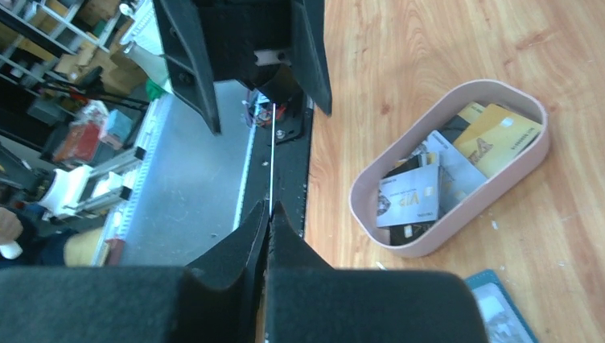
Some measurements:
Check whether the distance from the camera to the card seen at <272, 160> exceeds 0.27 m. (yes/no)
yes
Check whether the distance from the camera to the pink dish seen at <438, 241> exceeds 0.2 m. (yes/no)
yes
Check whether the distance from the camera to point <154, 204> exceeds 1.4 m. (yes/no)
no
